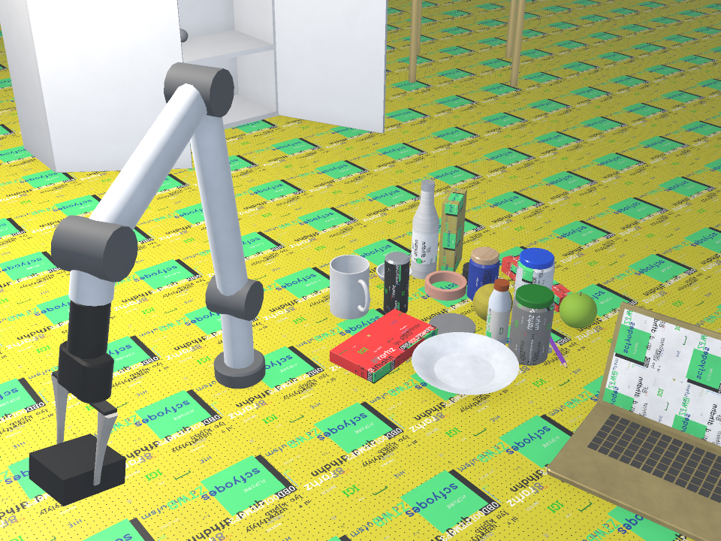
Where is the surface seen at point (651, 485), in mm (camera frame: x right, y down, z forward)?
(475, 350, 1434)

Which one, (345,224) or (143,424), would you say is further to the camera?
(345,224)

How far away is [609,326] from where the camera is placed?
1.866m

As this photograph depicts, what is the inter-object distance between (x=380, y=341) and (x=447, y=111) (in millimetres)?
1471

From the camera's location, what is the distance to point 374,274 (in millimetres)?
2047

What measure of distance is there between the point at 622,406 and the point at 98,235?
98.3 centimetres

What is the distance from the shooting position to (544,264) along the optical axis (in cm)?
179.9

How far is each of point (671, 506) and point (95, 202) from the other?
1.651 meters

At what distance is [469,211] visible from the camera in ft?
7.697

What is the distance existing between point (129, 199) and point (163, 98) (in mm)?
1362

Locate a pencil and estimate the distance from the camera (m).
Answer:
(558, 352), 1.763 m

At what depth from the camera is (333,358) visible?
5.686 feet

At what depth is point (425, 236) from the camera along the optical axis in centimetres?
197.5

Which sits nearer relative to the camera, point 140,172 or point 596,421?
point 140,172

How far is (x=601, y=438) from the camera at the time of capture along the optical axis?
5.030 feet

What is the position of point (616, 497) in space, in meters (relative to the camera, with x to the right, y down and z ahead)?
(0.410, 0.364, 1.408)

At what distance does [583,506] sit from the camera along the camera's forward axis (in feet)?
4.619
